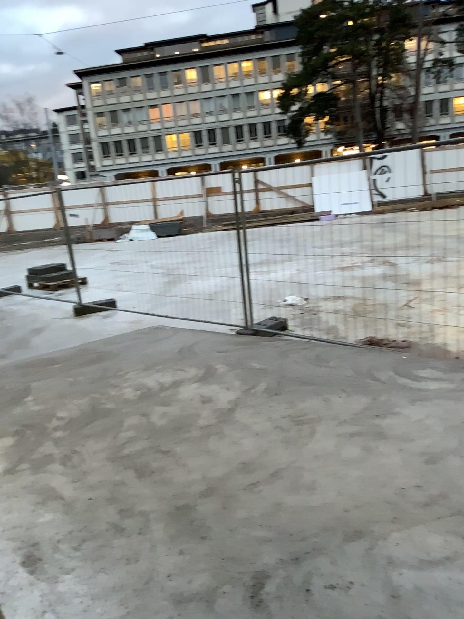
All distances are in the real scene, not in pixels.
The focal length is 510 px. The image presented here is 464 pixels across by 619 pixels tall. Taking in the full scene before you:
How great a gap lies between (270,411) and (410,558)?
170cm

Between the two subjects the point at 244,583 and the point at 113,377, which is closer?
the point at 244,583

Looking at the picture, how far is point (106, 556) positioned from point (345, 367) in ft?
8.79

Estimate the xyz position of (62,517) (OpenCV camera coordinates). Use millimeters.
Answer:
(-819, 1046, 2498)

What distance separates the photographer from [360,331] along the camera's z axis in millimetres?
4918

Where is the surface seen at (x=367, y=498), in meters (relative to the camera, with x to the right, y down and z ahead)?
(0.63, 0.90, 2.36)

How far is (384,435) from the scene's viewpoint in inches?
118

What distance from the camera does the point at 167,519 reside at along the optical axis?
2.37 metres

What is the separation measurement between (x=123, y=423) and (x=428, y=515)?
2189 mm

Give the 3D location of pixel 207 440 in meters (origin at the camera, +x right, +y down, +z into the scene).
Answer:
(-0.15, 0.86, 3.22)

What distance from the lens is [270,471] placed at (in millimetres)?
2730

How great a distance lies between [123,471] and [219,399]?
1157 mm

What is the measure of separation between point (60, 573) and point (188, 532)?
543 millimetres

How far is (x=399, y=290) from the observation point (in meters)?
4.52

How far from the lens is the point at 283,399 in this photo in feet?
12.4

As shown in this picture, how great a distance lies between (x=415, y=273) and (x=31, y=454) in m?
3.29

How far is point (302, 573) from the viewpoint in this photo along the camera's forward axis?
6.31 ft

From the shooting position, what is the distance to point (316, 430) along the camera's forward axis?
3.17 m

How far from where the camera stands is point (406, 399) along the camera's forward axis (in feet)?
11.5
